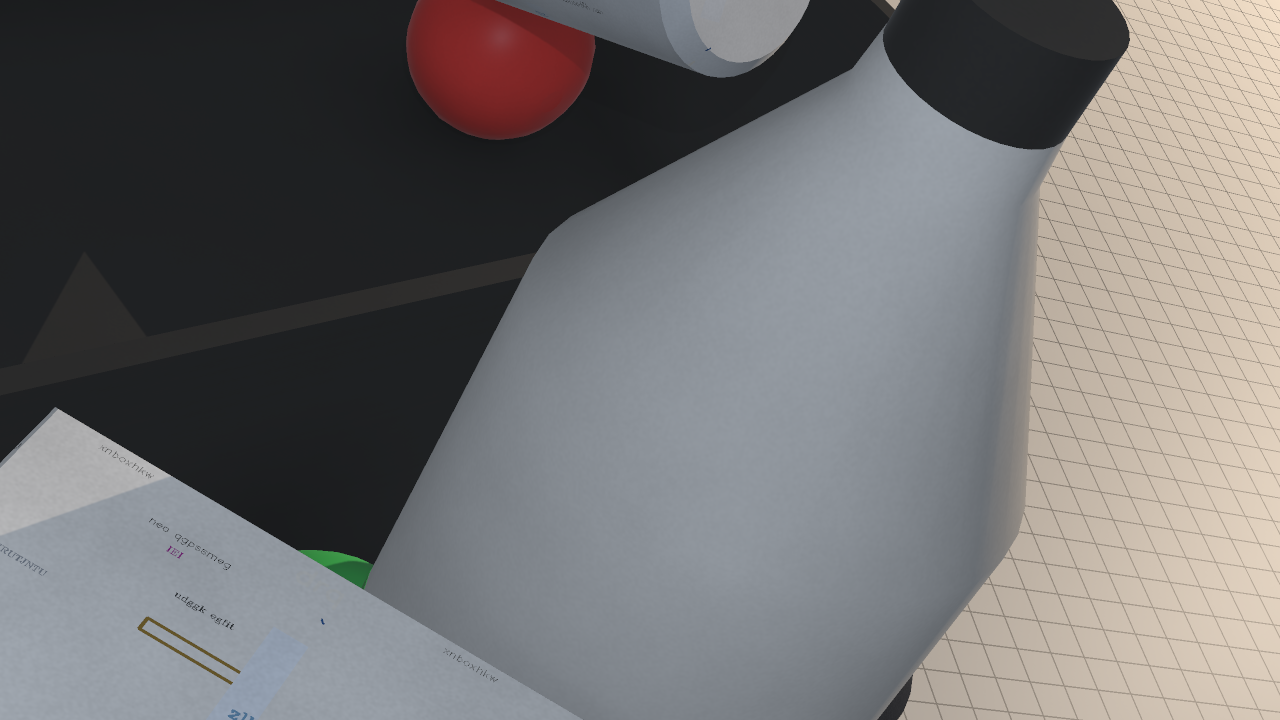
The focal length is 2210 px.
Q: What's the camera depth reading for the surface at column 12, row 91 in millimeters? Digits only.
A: 688
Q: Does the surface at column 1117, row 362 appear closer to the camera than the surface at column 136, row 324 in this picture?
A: No
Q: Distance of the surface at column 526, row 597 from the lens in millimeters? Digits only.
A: 335
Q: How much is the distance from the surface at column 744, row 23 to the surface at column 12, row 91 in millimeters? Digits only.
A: 231
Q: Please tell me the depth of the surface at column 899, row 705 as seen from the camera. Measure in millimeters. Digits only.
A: 497
